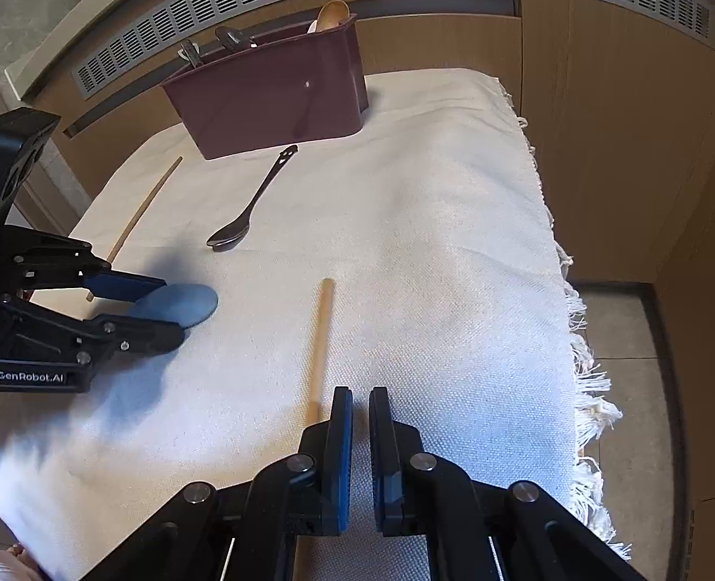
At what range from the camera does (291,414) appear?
0.136 meters

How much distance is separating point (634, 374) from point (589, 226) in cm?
36.9

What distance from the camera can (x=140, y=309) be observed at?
16.9cm

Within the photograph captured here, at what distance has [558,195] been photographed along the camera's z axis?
1.546ft

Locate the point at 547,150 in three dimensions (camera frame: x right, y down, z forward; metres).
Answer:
(0.284, -0.214, 0.414)

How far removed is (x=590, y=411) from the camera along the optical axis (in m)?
0.112

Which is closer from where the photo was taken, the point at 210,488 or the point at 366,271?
the point at 210,488

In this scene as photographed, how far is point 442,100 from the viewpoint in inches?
11.00

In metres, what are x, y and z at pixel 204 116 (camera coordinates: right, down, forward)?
(-0.147, -0.171, 0.270)

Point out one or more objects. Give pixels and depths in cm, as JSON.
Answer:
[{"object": "stick", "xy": [323, 332], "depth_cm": 15.7}, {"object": "white cloth", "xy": [443, 267], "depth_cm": 16.1}, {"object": "brown box", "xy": [275, 99], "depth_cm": 25.2}]

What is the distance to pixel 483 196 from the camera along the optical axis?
0.607 ft

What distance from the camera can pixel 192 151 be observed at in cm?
34.5

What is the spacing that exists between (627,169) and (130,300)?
2.128 feet

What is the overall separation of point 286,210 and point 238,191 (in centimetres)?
6.5

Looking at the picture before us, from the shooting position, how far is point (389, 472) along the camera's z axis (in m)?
0.076

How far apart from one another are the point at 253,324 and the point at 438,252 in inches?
4.06

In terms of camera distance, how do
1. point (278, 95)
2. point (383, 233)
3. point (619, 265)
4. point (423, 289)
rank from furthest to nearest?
point (619, 265)
point (278, 95)
point (383, 233)
point (423, 289)

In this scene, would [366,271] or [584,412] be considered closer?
[584,412]
